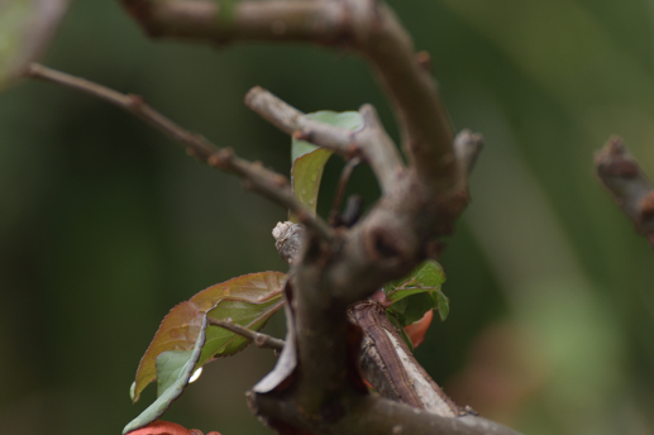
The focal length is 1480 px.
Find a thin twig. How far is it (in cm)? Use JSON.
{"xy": [191, 144], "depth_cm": 27.8}
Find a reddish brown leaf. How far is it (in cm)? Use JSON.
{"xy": [192, 310], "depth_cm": 34.6}
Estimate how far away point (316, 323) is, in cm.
27.9
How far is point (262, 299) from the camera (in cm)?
34.9
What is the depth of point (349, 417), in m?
0.295
